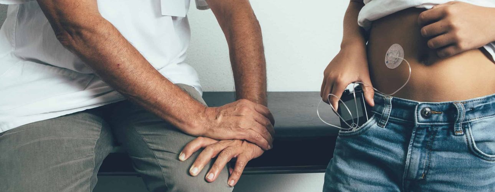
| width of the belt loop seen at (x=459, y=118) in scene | 1.4 centimeters |
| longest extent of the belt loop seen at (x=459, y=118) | 5.5 centimeters |
